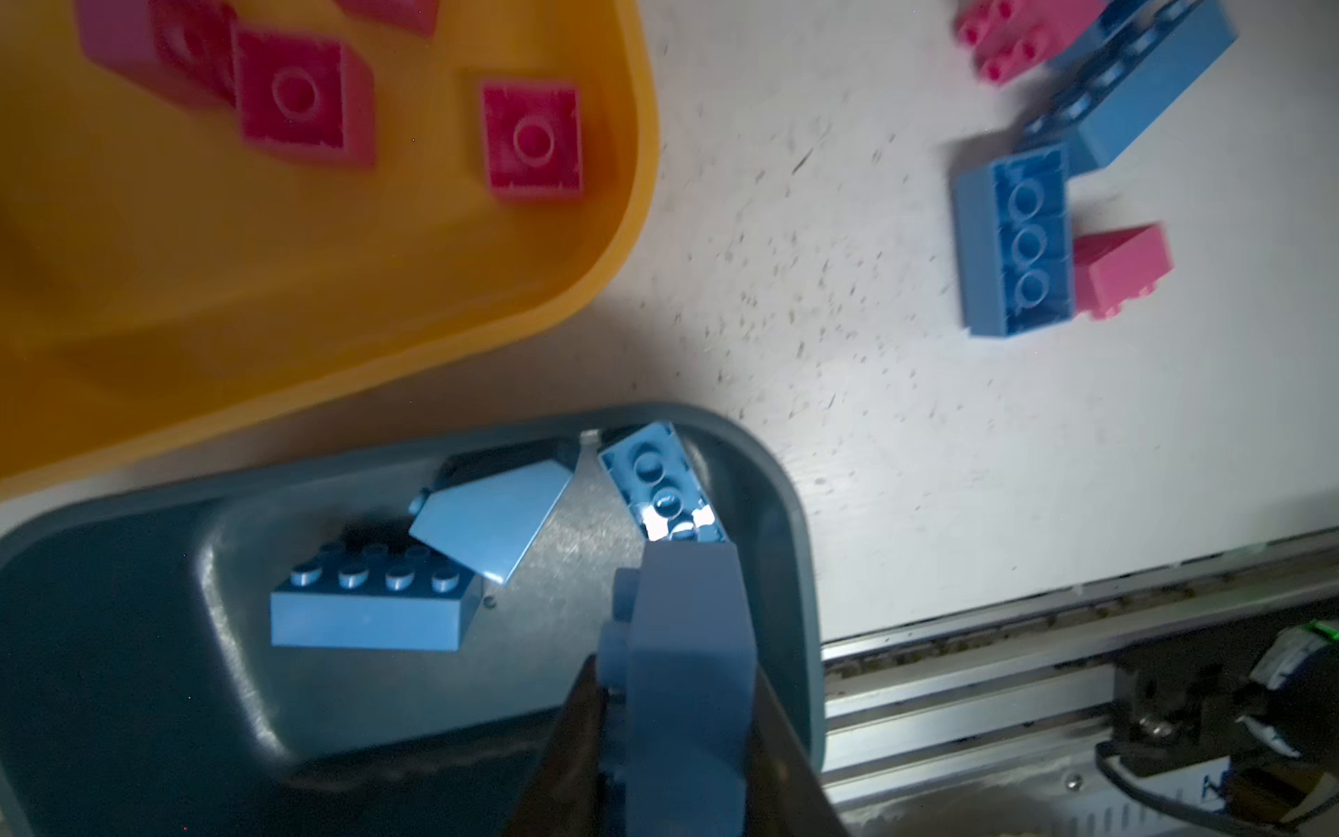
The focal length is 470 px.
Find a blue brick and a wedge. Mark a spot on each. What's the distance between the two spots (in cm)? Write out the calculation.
Blue brick: pixel (688, 624), depth ≈ 7.4 cm
Wedge: pixel (494, 517), depth ≈ 16.6 cm
Gap in the image plane ≈ 6.4 cm
Depth gap = 16.6 - 7.4 = 9.2 cm
Total distance = √(gap in the image plane² + depth gap²) = √(6.4² + 9.2²) = 11.2 cm
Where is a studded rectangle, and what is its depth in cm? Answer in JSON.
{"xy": [371, 608], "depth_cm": 16.7}
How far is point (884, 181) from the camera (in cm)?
19.6
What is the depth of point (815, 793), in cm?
6.2
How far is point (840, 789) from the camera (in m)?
0.242
